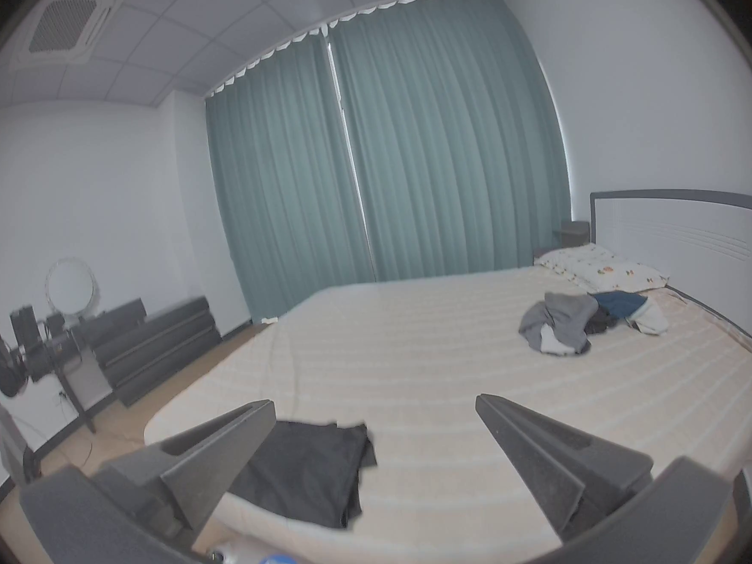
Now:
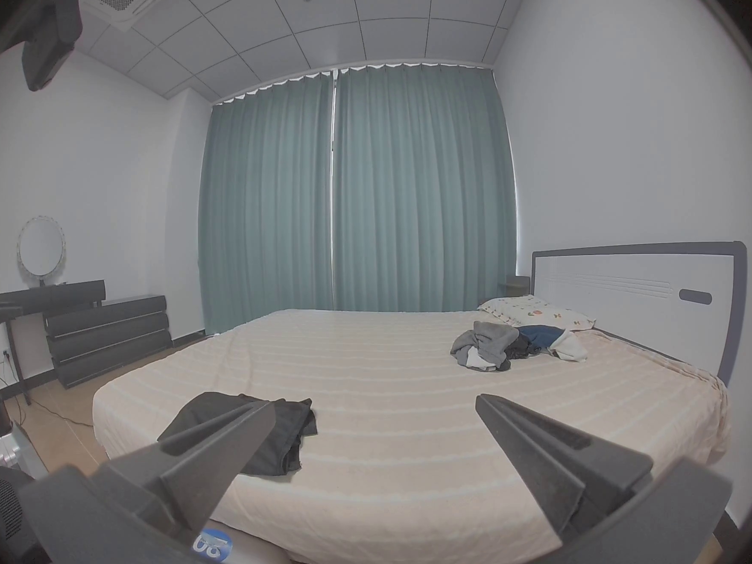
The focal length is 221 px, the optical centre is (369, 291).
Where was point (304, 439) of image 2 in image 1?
[362, 474]
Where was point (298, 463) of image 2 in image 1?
[358, 509]
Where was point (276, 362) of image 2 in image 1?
[322, 363]
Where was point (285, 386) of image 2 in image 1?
[335, 399]
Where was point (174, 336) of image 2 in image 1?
[223, 332]
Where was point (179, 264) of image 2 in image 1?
[213, 262]
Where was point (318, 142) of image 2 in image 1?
[325, 104]
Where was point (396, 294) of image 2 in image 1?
[442, 254]
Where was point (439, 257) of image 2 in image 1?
[484, 208]
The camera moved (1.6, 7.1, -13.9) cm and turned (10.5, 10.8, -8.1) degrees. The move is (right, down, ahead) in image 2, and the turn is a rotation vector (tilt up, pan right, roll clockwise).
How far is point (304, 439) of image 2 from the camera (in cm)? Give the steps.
Same point in image 1: (362, 474)
Lens distortion: too large to triangulate
Depth ≈ 38.9 cm
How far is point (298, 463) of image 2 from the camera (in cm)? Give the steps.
Same point in image 1: (358, 509)
Lens distortion: too large to triangulate
Depth ≈ 32.0 cm
